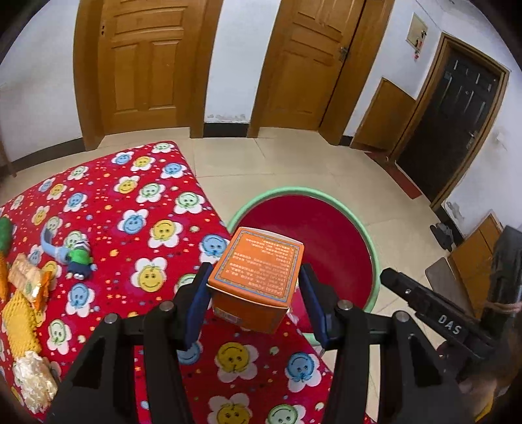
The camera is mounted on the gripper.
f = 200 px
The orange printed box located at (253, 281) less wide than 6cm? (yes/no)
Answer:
Yes.
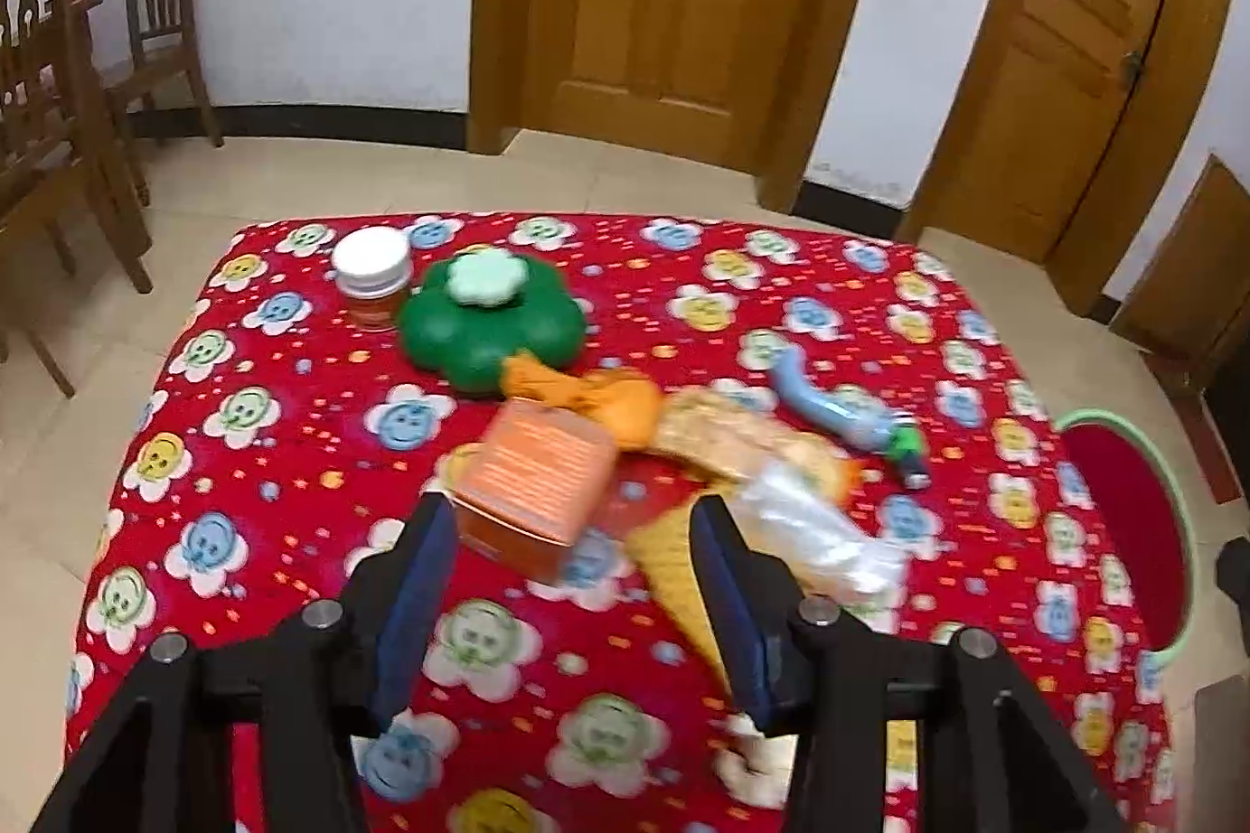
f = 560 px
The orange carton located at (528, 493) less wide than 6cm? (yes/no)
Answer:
Yes.
